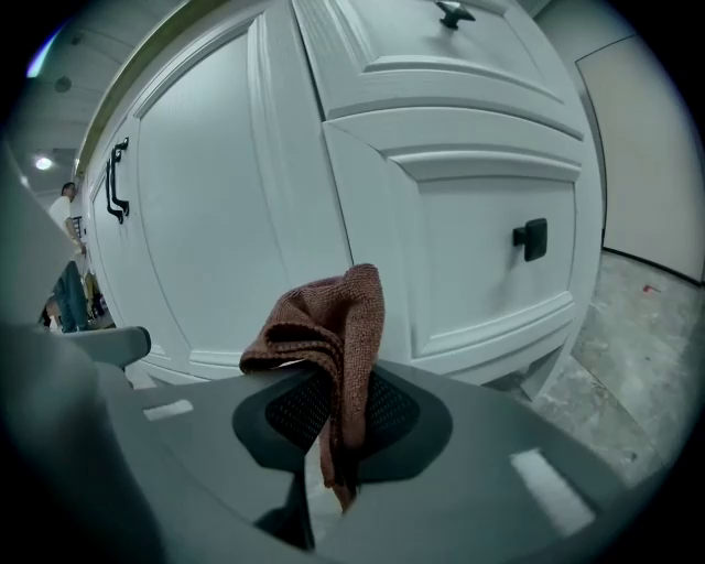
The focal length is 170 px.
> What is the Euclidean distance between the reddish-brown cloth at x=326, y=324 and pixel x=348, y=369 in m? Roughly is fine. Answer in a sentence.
Going straight from the reddish-brown cloth at x=326, y=324 to pixel x=348, y=369 covers 0.03 m.
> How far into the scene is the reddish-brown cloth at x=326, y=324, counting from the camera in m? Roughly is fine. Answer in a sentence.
The reddish-brown cloth at x=326, y=324 appears at a camera distance of 0.10 m.
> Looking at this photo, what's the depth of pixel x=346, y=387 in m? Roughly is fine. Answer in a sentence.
Judging by eye, pixel x=346, y=387 is 0.08 m from the camera.
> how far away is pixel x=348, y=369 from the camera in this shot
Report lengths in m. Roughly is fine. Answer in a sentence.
The distance from the camera to pixel x=348, y=369 is 0.08 m.
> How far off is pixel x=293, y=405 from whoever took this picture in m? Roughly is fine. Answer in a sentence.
Pixel x=293, y=405 lies at roughly 0.06 m from the camera.
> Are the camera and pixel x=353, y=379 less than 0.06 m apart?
no
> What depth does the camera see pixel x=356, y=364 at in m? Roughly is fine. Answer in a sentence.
The estimated depth of pixel x=356, y=364 from the camera is 0.08 m.
